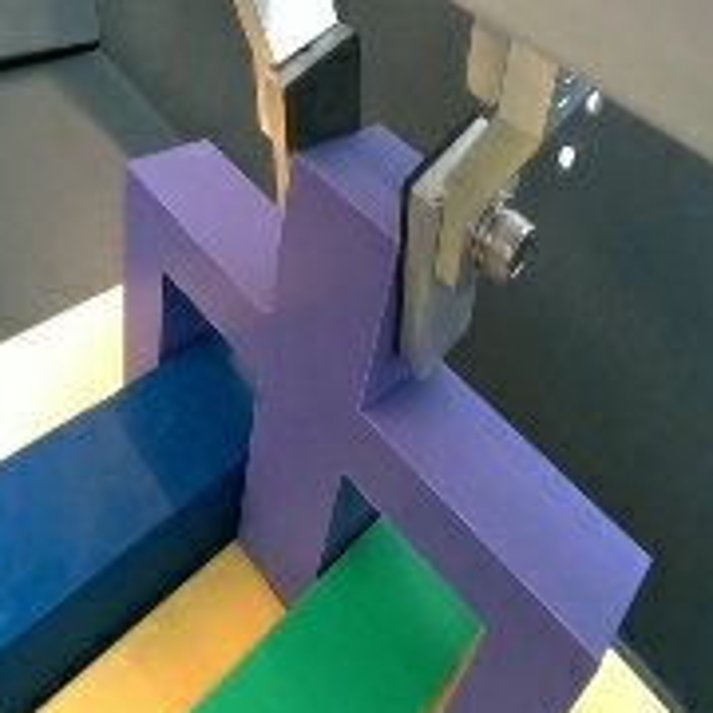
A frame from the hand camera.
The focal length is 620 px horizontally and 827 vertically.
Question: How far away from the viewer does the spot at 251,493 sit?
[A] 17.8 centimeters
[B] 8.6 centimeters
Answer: A

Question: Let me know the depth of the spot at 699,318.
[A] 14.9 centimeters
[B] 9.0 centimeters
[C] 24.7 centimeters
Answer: C

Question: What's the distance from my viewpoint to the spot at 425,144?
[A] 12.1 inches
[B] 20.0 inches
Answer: A

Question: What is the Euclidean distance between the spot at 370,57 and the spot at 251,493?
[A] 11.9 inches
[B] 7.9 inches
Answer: B

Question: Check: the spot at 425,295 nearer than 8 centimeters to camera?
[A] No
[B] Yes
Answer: A

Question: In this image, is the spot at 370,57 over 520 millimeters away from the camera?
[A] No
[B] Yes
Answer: A

